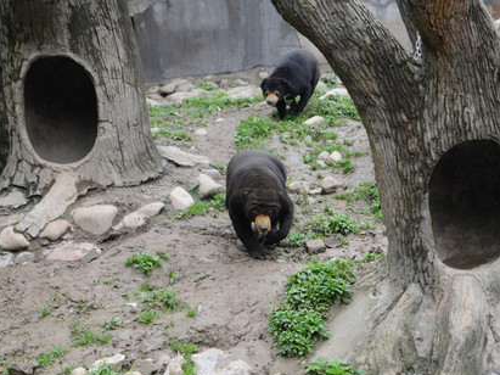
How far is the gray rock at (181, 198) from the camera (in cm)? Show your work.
Edge pixels: (172, 189), (188, 208)
Actual span ≈ 27.0 cm
Apparent span = √((188 − 172)² + (208 − 189)²) = 25 px
Focal length ≈ 660 px
Distance = focal length × actual span ÷ apparent span = 660 × 27.0 ÷ 25 = 712.8 cm
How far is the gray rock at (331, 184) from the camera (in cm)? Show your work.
Edge pixels: (320, 184), (340, 185)
Actual span ≈ 24.1 cm
Apparent span = √((340 − 320)² + (185 − 184)²) = 20 px
Distance = focal length × actual span ÷ apparent span = 660 × 24.1 ÷ 20 = 795.3 cm
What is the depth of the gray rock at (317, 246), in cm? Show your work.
Edge pixels: (305, 245), (326, 245)
Actual span ≈ 20.0 cm
Apparent span = 326 − 305 = 21 px
Distance = focal length × actual span ÷ apparent span = 660 × 20.0 ÷ 21 = 628.6 cm
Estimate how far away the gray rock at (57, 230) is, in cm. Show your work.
Edge pixels: (45, 239), (66, 220)
Actual span ≈ 28.4 cm
Apparent span = √((66 − 45)² + (239 − 220)²) = 28 px
Distance = focal length × actual span ÷ apparent span = 660 × 28.4 ÷ 28 = 669.4 cm
